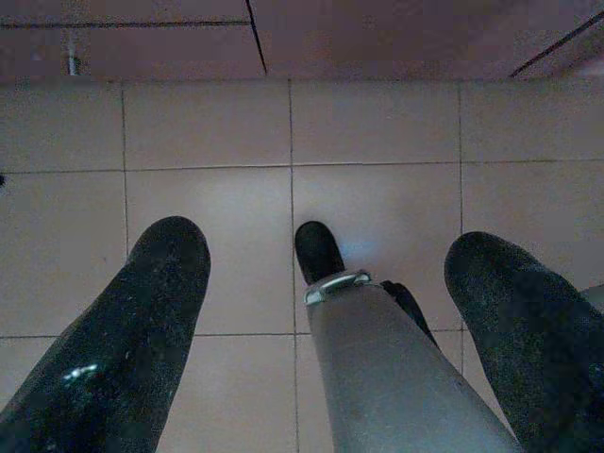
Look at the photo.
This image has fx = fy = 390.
(1) how far away is pixel (377, 297) from the camera in this shot
Solution: Approx. 27.4 centimetres.
(2) Can you tell how far pixel (388, 308) is from the camera?
Solution: Approx. 24.8 centimetres.
(3) In the actual world, pixel (229, 48) is how far from pixel (272, 166)?
Solution: Approx. 20.6 centimetres.
(4) Give the depth of pixel (398, 347) relative to the camera.
Solution: Approx. 19.5 centimetres.
(5) Is pixel (229, 48) more remote from the camera than pixel (299, 115)? True or false?
Solution: False.
(6) Is pixel (272, 166) more distant from the camera than 100 centimetres? True or false?
Solution: False.
(7) Depth to pixel (537, 145), please.
Solution: Approx. 64.8 centimetres.
